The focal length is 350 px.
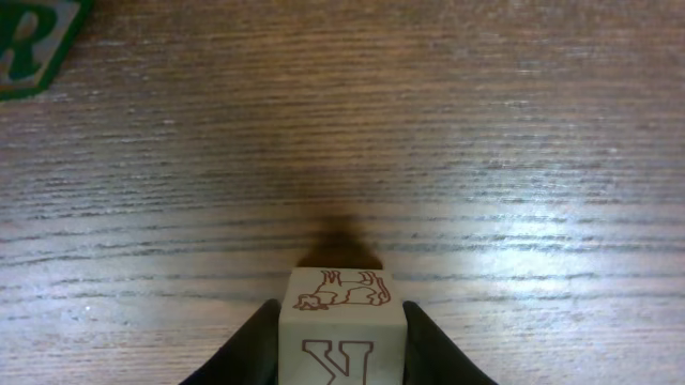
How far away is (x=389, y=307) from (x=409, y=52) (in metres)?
0.064

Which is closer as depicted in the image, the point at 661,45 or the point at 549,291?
the point at 661,45

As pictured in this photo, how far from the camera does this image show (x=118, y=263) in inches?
4.22

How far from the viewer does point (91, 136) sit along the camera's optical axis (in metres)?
0.092

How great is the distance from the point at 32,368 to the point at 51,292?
0.036m

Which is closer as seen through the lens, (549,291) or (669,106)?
(669,106)

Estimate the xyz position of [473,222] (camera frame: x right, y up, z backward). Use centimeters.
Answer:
(4.2, -1.0, -10.8)

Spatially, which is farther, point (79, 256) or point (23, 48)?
point (79, 256)

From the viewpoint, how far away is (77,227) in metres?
0.102

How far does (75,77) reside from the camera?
86 millimetres

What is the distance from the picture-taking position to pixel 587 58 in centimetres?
9.1

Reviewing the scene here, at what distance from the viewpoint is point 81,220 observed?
101 mm

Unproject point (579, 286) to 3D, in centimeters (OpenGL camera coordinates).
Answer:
(8.4, -3.3, -12.0)

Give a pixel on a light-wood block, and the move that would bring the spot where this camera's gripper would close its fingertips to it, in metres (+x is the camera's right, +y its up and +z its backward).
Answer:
(343, 342), offset (0.001, 0.001, 0.017)

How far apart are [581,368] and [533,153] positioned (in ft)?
0.318

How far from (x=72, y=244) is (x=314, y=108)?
0.276 ft

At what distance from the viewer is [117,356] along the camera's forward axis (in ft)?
0.398

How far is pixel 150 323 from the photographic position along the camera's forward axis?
0.383 ft
